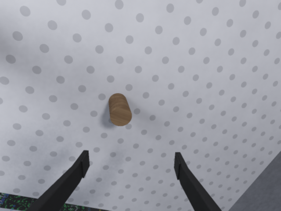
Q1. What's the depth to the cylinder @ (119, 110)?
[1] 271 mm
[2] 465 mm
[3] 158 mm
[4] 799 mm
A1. [1]

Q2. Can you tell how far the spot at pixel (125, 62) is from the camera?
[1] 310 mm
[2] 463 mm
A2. [1]

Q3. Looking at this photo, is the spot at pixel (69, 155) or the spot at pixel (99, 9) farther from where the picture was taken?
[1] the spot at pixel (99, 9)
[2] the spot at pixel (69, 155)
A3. [2]

